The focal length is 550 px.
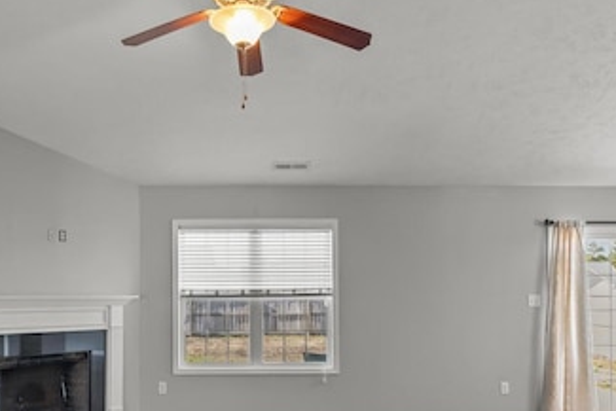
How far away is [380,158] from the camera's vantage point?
5.29 m

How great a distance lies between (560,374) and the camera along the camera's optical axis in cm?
566

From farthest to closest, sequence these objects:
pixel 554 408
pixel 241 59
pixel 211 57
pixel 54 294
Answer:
1. pixel 554 408
2. pixel 54 294
3. pixel 211 57
4. pixel 241 59

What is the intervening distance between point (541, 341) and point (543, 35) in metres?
3.46

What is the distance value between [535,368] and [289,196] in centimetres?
317

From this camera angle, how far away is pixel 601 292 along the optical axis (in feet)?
19.9

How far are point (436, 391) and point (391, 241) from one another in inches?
64.9

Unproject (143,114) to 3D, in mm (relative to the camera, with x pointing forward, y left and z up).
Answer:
(4351, 1311, 695)

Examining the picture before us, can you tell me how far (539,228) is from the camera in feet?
20.0

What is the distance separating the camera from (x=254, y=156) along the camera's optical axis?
5.11m

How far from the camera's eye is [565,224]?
6015mm

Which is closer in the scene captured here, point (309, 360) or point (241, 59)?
point (241, 59)

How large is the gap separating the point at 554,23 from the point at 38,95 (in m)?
3.51

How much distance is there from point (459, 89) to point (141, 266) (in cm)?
347

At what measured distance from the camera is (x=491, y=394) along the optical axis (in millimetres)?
5712

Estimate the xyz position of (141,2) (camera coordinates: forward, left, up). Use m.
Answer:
(3.22, 0.96, 1.12)

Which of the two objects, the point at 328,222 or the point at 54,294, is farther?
the point at 328,222

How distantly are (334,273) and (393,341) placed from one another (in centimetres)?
95

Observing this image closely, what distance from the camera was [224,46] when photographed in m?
3.61

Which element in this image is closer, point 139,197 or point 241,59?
point 241,59

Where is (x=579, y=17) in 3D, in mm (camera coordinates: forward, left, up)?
(3503, -1538, 1044)

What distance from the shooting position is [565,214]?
6141 millimetres

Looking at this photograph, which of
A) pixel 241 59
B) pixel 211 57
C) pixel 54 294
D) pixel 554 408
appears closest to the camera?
pixel 241 59
